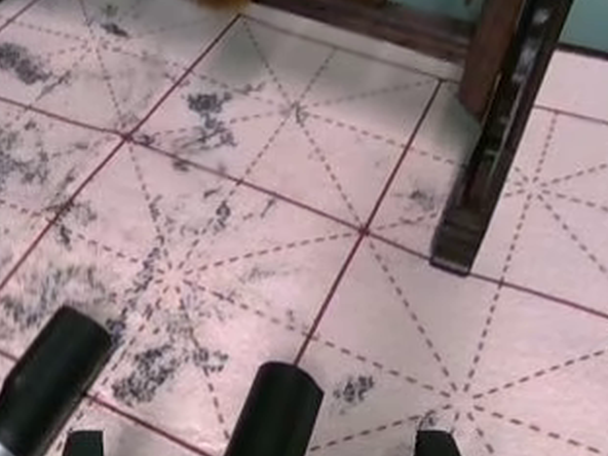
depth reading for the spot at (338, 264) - 0.26 m.
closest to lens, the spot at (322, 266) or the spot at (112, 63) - The spot at (322, 266).
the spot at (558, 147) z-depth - 0.31 m.
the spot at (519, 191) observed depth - 0.29 m.
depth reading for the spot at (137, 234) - 0.26 m.
